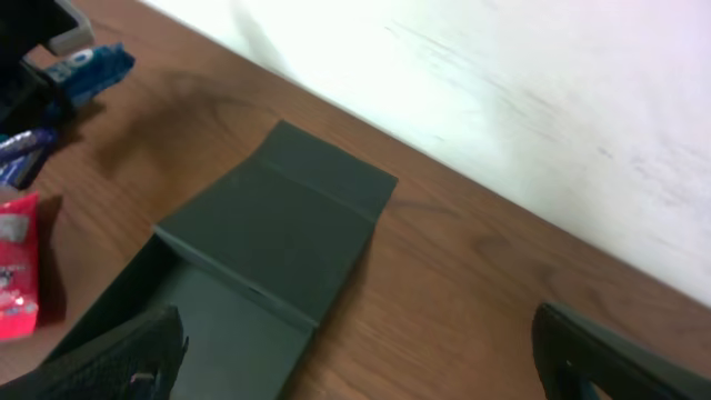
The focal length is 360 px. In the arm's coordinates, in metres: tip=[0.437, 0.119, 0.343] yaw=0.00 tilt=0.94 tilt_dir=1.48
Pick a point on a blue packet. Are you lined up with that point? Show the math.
Blue packet: at (97, 67)
Spot straight below the gripper: (318, 380)
Gap right in the picture ≈ -0.252 m
Gap up in the picture ≈ 0.288 m
Picture right, in the arm's axes = (cos(yaw), sin(yaw)) = (cos(0.00), sin(0.00)) = (1.000, 0.000)
Picture up, in the arm's axes = (-sin(yaw), cos(yaw)) = (0.000, 1.000)
Move = gap right * picture right + gap up * picture up = -0.252 * (1.000, 0.000) + 0.288 * (0.000, 1.000) = (-0.252, 0.288) m
Goal = tip + move = (0.437, 0.119) + (-0.252, 0.288) = (0.185, 0.407) m
Length of the move = sqrt((-0.252)^2 + 0.288^2) = 0.383 m
Lined up (within 0.02 m)? 0.383 >= 0.02, so no
